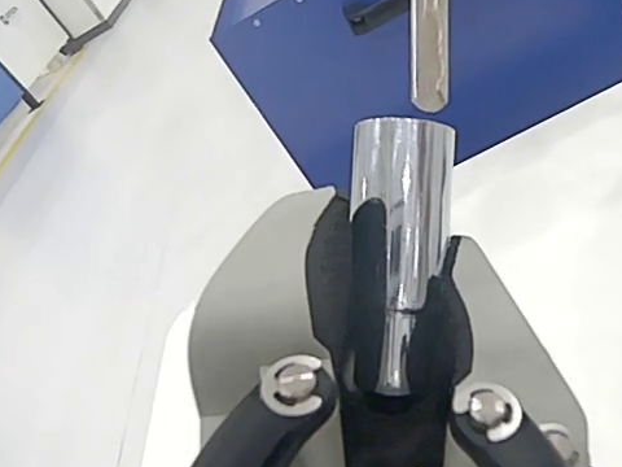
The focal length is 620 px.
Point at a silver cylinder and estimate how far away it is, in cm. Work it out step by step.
Pixel: (401, 158)
Edges: (389, 394), (406, 118)
Size in pixels = sqrt((406 - 389)^2 + (394 - 118)^2) = 277 px
Real size: about 5.0 cm
Depth = focal length * real size / size in pixels = 620 * 5.0 / 277 = 11.2 cm
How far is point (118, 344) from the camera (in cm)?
188.6
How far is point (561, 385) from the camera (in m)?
0.094
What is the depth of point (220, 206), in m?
2.208
